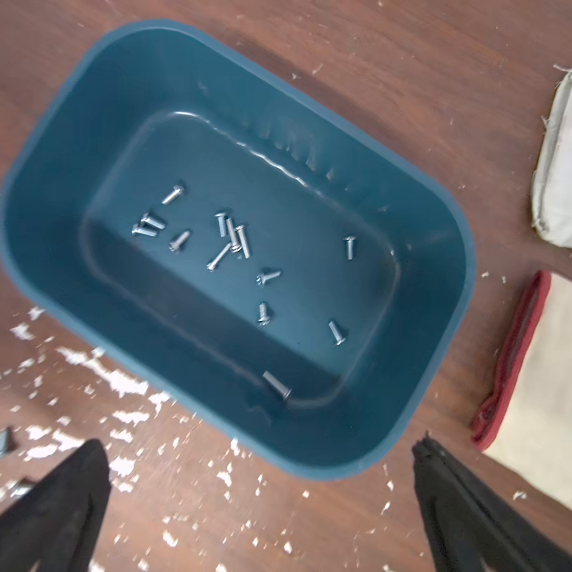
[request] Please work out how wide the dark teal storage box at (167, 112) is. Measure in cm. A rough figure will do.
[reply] 16 cm
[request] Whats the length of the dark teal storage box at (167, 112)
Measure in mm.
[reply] 242 mm
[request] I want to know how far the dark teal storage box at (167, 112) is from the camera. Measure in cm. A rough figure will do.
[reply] 24 cm
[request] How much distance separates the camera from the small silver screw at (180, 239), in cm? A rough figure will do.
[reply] 23 cm
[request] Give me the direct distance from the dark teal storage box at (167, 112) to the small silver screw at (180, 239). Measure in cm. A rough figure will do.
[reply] 9 cm
